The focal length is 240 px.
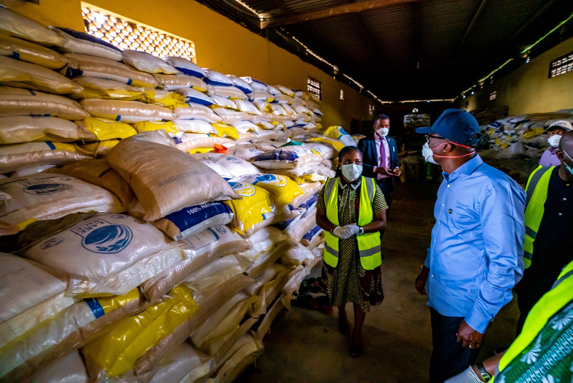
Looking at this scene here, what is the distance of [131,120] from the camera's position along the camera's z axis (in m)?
2.18

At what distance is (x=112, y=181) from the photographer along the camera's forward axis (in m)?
1.49

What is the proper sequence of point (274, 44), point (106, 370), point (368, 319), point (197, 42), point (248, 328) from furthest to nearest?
point (274, 44) > point (197, 42) > point (368, 319) > point (248, 328) > point (106, 370)

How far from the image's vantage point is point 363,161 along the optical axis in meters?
3.19

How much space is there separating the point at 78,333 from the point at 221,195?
90 cm

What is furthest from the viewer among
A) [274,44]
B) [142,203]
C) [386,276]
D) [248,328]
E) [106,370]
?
[274,44]

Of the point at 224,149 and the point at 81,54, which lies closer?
the point at 81,54

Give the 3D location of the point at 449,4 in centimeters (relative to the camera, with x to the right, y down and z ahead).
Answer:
(318, -365, 476)

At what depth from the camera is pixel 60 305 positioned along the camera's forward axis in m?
0.87

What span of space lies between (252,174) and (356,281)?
1.41m

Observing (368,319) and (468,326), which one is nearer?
(468,326)

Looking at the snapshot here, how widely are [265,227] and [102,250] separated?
4.17ft

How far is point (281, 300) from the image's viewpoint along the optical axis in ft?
7.36

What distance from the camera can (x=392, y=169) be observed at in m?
3.14

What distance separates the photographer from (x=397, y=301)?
2.52 m

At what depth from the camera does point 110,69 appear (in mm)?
1968

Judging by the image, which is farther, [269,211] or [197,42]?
[197,42]

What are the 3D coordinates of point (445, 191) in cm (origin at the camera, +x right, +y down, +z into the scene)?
(85, 0, 129)

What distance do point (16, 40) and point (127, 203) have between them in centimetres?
126

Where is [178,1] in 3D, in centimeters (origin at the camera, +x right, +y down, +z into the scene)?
(-151, -265, 338)

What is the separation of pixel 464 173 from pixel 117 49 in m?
2.78

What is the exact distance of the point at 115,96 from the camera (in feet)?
6.69

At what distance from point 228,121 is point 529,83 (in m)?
9.63
